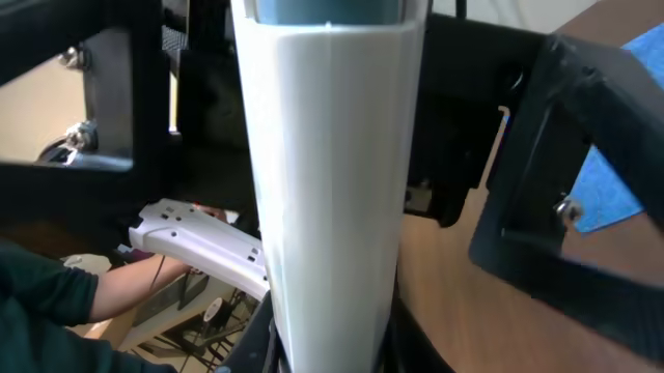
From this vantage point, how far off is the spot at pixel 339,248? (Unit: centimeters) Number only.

6.0

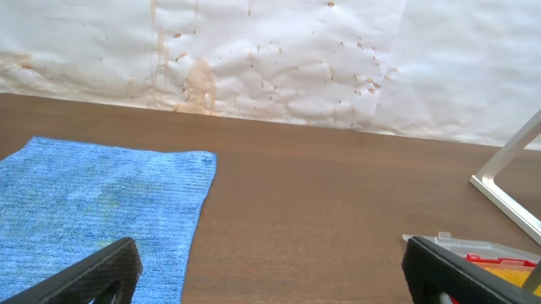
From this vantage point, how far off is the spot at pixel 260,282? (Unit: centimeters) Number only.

27.3

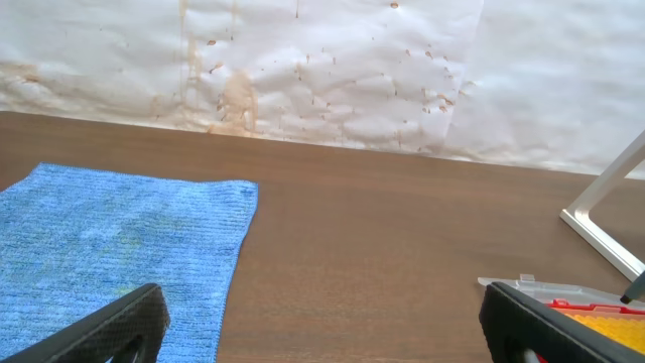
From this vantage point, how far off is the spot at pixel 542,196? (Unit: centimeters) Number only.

54.9

